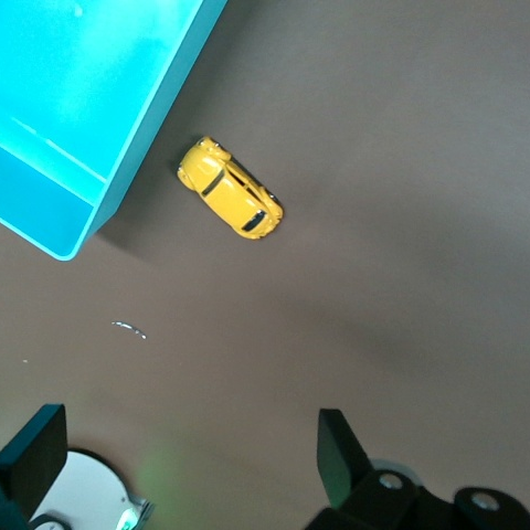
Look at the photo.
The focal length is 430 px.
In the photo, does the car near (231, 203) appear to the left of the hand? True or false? False
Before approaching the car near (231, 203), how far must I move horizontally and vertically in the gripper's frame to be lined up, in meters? 0.020 m right / 0.102 m up
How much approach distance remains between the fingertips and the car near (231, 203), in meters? 0.229 m
